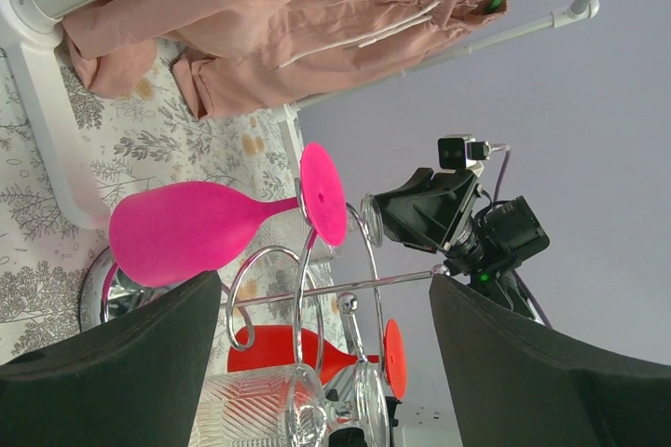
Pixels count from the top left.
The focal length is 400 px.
How far is the white pole stand at (23, 32) laterally from where the fingertips are? (in inches)
9.8 to the left

camera to the white pole stand at (23, 32) distance pls
(in inches) Just the number.
12.7

